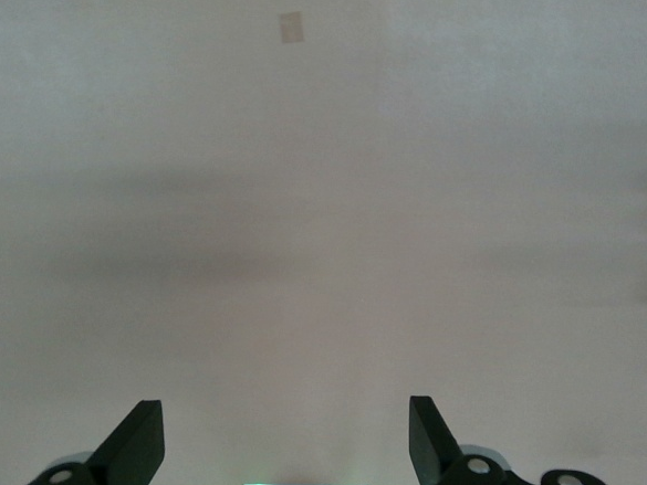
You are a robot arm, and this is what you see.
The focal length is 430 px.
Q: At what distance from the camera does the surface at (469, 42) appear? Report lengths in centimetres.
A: 46.6
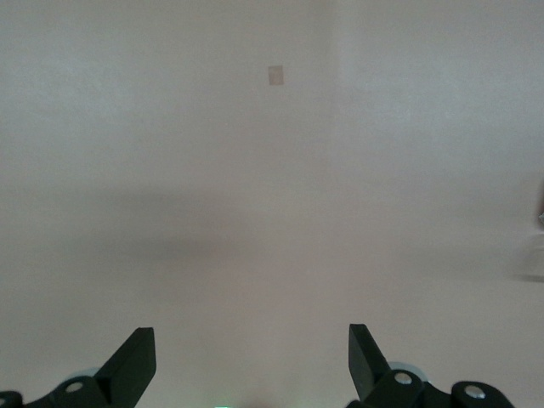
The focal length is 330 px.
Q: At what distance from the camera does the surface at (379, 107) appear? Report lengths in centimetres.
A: 53.9
